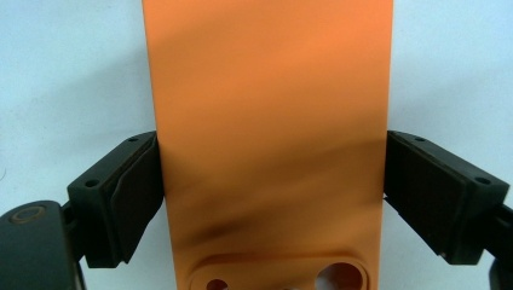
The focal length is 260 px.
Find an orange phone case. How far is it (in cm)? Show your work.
Pixel: (270, 69)
Endpoints: (160, 145), (384, 145)
Size in the image = 384 - 160 = 224 px
Real size ≈ 7.1 cm
Distance from the camera = focal length × real size / size in the image = 260 × 7.1 / 224 = 8.2 cm
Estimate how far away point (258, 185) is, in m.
0.085
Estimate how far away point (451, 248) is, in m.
0.066
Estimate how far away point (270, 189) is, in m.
0.086
